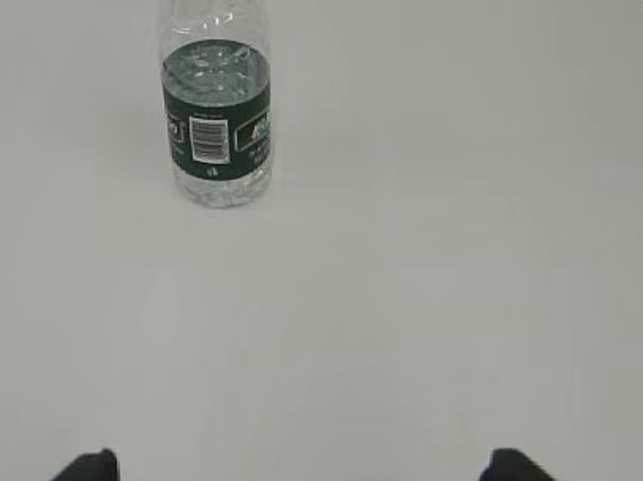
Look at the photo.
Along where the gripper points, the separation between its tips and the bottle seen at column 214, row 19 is 0.319 m.
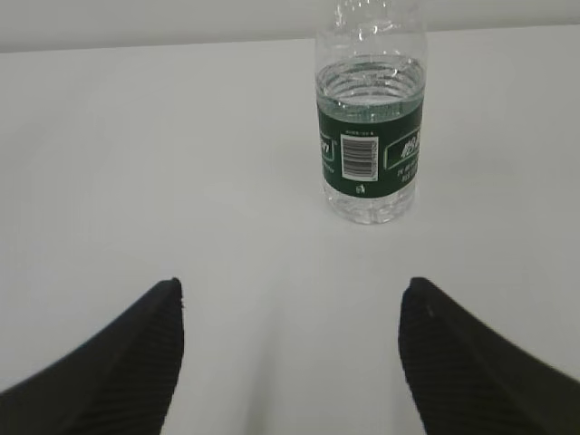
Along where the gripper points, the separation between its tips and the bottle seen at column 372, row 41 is 0.127 m.
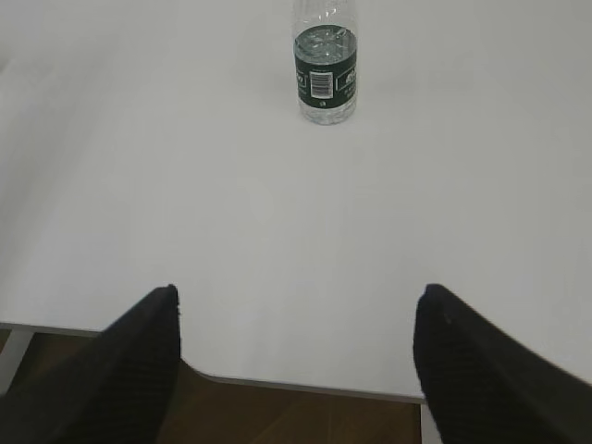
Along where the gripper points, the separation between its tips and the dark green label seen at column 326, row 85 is 0.341 m.
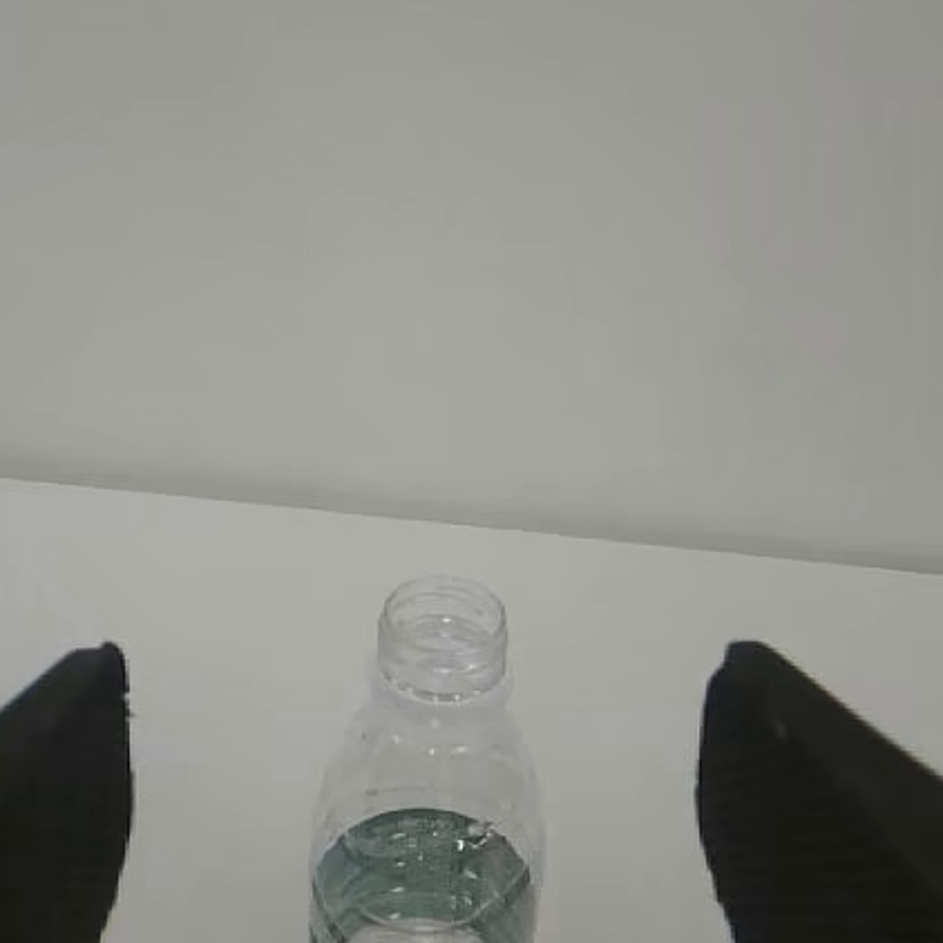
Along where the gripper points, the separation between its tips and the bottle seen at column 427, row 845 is 0.100 m.
